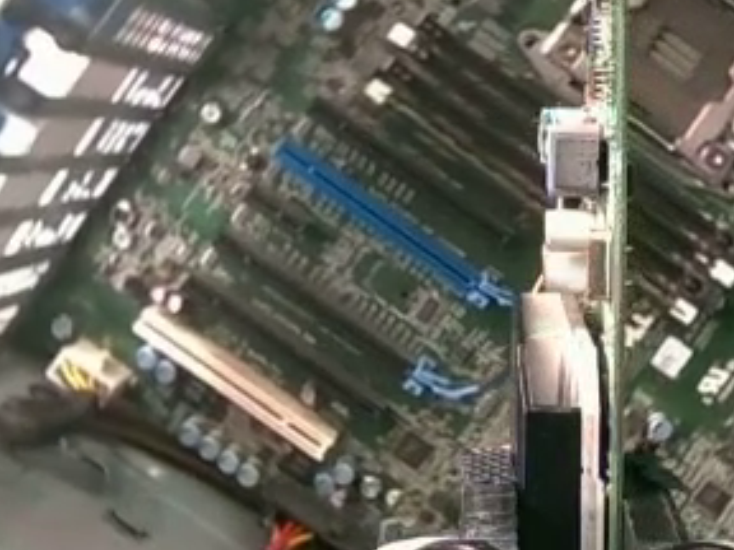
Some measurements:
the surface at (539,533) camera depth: 5.0 in
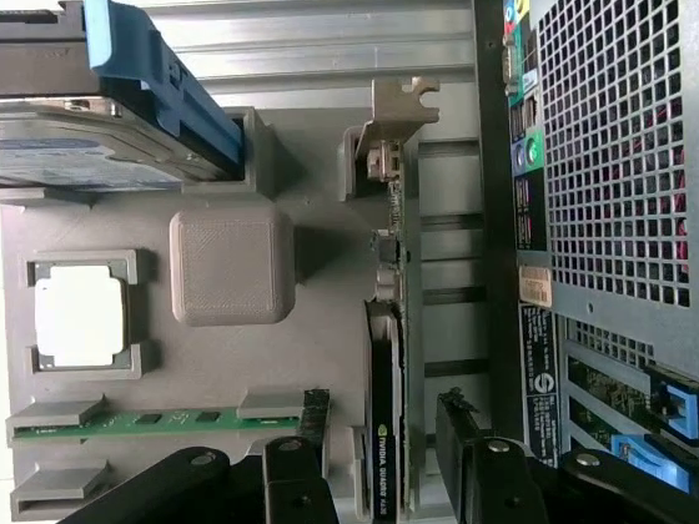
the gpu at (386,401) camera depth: 7.3 in
